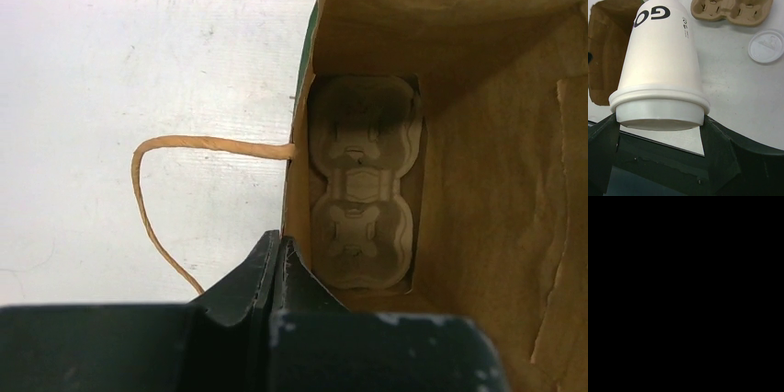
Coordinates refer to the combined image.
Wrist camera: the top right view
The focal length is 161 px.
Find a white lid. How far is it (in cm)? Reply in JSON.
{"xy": [660, 116], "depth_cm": 10.3}
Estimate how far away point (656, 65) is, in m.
0.119
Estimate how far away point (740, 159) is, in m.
0.072
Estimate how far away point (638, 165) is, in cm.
59.3
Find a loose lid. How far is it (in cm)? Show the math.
Location: (767, 45)
Endpoints: (755, 35), (778, 58)
Span in the image = sqrt((778 - 755)^2 + (58 - 35)^2) = 33 px
Physical span ≈ 9.2 cm
Depth = focal length * physical span / span in the image = 161 * 9.2 / 33 = 44.9 cm
